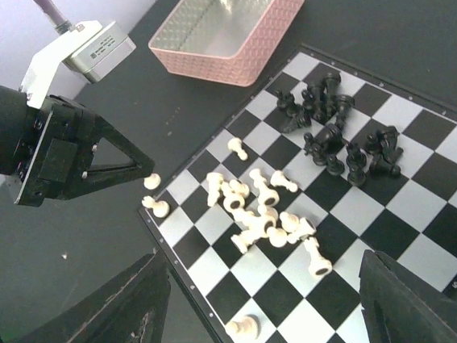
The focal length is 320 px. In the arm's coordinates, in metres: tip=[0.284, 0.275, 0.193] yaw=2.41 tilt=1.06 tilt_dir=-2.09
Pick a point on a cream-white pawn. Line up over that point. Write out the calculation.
Cream-white pawn: pixel (159, 207)
Going straight down, the gripper lands at: (344, 321)
Gap right in the picture: about -0.174 m
Gap up in the picture: about 0.111 m
Picture right, in the arm's axes = (cos(yaw), sin(yaw)) = (cos(2.41), sin(2.41)) = (-0.744, 0.668)
Picture up, in the arm's axes = (-sin(yaw), cos(yaw)) = (-0.668, -0.744)
Move = gap right * picture right + gap up * picture up = -0.174 * (-0.744, 0.668) + 0.111 * (-0.668, -0.744) = (0.055, -0.199) m
New position = tip + move = (0.284, 0.275) + (0.055, -0.199) = (0.339, 0.076) m
Length of the move = sqrt(0.055^2 + (-0.199)^2) = 0.206 m
Lined up before moving (within 0.02 m)? 0.206 >= 0.02, so no
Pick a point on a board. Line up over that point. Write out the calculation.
Board: pixel (439, 219)
Going straight down, the gripper lands at: (344, 321)
Gap right in the picture: about 0.079 m
Gap up in the picture: about 0.065 m
Picture right, in the arm's axes = (cos(yaw), sin(yaw)) = (cos(2.41), sin(2.41)) = (-0.744, 0.668)
Picture up, in the arm's axes = (-sin(yaw), cos(yaw)) = (-0.668, -0.744)
Move = gap right * picture right + gap up * picture up = 0.079 * (-0.744, 0.668) + 0.065 * (-0.668, -0.744) = (-0.102, 0.004) m
New position = tip + move = (0.284, 0.275) + (-0.102, 0.004) = (0.182, 0.279) m
Length of the move = sqrt((-0.102)^2 + 0.004^2) = 0.102 m
Lined up before moving (within 0.02 m)? 0.102 >= 0.02, so no
